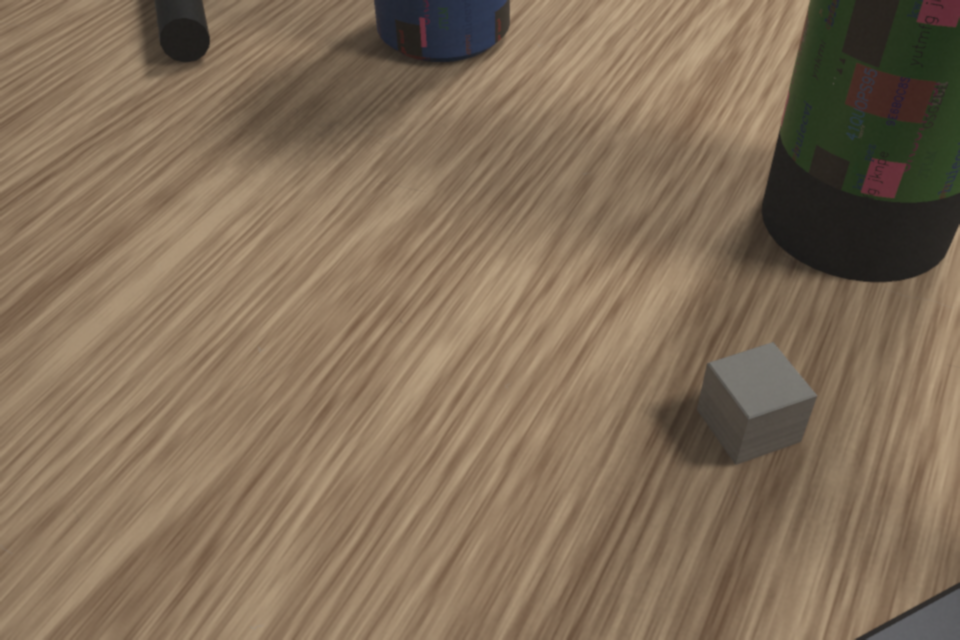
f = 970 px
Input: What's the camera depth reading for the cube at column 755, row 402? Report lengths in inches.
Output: ~12.0 inches
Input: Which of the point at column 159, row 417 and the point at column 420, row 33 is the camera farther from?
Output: the point at column 420, row 33
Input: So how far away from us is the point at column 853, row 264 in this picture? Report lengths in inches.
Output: ~14.7 inches
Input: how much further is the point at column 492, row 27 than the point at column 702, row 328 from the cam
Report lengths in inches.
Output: ~5.0 inches
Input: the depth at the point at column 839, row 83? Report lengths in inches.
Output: ~13.1 inches
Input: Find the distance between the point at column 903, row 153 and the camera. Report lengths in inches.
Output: ~13.2 inches
